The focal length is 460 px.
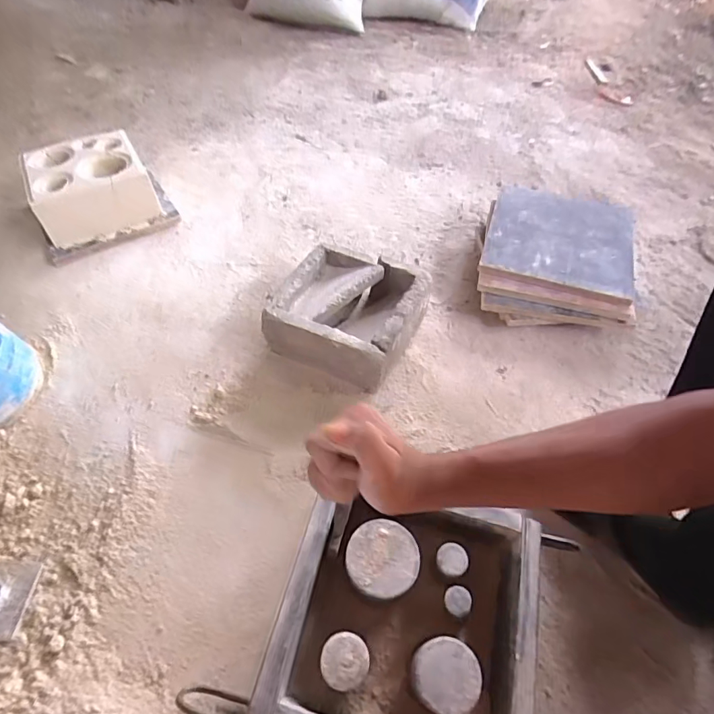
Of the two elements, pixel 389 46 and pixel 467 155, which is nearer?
pixel 467 155

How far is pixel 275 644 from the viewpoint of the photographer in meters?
0.412

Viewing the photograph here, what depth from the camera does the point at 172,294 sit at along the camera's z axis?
0.803m

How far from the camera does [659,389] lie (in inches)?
29.42

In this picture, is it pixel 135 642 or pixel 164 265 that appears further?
pixel 164 265

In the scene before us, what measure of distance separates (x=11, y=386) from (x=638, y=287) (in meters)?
1.080

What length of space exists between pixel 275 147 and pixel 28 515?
34.20 inches

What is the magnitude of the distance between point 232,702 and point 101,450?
38.0 cm

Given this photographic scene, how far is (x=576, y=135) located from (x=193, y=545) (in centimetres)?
135.2

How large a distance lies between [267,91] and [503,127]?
64.1cm

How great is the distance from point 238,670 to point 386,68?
4.888ft

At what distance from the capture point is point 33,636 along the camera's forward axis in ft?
1.705

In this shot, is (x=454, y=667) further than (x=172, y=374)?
No

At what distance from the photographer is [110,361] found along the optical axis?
2.374ft

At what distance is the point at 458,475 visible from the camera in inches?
13.84

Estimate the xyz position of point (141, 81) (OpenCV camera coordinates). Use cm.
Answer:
(-58.6, -74.7, 123.7)

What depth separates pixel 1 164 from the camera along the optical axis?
3.423ft

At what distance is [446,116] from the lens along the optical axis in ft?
4.049

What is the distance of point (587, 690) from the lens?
508mm

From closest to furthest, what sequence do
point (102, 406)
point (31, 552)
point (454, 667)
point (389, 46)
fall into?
point (454, 667), point (31, 552), point (102, 406), point (389, 46)

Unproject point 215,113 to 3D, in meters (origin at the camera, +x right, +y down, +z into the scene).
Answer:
(-0.355, -0.609, 1.140)

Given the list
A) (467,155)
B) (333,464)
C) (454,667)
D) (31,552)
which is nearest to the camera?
(333,464)

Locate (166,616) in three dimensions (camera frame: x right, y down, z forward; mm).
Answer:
(-222, 303, 532)
